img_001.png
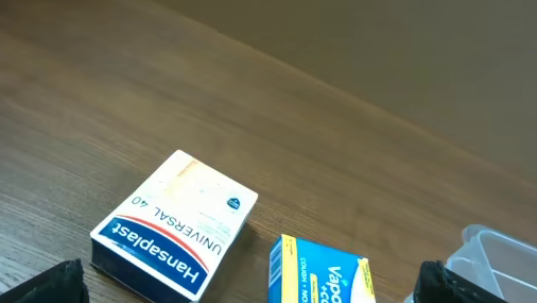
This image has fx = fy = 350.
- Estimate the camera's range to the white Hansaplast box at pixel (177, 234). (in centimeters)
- 22.9 cm
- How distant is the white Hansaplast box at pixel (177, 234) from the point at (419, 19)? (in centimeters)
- 48.6 cm
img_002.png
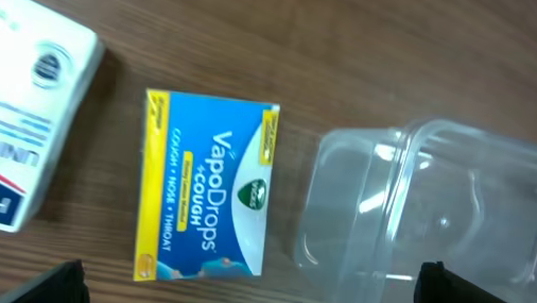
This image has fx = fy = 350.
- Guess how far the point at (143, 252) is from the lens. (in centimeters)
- 19.6 cm
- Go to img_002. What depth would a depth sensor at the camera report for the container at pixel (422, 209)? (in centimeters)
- 30.6 cm
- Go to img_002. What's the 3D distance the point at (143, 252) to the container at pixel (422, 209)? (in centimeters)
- 23.4 cm
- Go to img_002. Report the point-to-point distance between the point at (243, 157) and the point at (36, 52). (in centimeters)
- 11.9 cm
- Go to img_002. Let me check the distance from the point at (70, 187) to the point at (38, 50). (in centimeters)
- 8.4 cm
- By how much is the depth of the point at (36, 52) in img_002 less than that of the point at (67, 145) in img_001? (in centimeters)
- 14.5 cm
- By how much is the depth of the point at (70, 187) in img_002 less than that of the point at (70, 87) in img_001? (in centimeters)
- 15.8 cm
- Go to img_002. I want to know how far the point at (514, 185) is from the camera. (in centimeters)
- 34.9 cm
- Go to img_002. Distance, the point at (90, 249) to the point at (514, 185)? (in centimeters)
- 38.2 cm
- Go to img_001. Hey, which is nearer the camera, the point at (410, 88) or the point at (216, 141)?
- the point at (216, 141)
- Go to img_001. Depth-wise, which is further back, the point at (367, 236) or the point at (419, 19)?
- the point at (419, 19)
